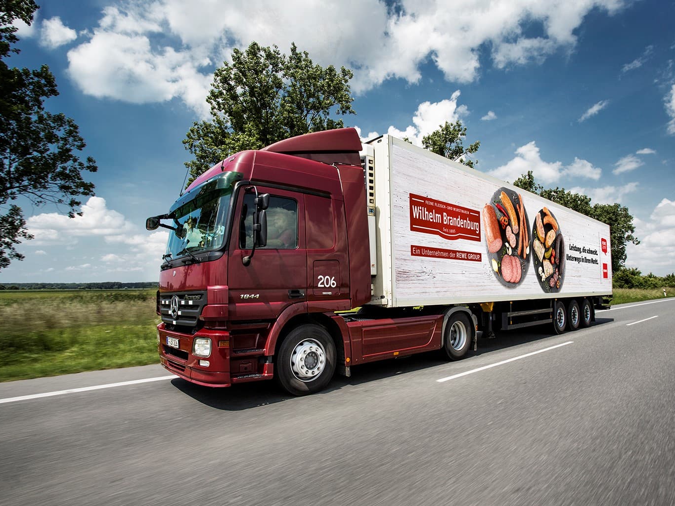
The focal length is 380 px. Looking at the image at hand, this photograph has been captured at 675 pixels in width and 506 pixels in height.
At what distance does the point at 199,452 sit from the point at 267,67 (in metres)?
20.9

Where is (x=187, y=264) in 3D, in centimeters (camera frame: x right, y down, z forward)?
(-174, 13, 445)

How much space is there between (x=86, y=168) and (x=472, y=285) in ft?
51.5

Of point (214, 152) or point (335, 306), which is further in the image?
point (214, 152)

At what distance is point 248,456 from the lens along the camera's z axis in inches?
115

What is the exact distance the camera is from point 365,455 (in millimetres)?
2892

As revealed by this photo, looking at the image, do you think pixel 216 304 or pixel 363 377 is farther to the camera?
pixel 363 377

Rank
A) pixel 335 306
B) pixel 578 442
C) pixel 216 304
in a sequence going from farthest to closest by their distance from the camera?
pixel 335 306, pixel 216 304, pixel 578 442

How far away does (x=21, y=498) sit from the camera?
2384 millimetres

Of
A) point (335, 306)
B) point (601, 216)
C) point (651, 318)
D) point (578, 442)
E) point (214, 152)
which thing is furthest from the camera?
point (601, 216)

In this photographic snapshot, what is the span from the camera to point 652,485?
7.73 feet

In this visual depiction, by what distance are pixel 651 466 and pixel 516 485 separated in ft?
3.53

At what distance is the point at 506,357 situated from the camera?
682 centimetres

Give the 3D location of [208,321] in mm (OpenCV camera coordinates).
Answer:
(-1378, 737, 4100)

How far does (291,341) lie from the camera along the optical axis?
4.45m

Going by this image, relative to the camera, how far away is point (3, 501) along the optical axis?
235 centimetres

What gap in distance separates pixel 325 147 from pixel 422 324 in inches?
121

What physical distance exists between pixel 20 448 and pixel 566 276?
461 inches

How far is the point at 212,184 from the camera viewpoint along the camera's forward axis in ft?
14.8

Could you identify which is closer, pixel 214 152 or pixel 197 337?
pixel 197 337

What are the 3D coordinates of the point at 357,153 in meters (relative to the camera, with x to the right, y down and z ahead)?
(0.29, -1.47, 5.61)

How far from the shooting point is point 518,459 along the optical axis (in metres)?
2.76

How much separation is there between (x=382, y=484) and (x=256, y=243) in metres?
2.58
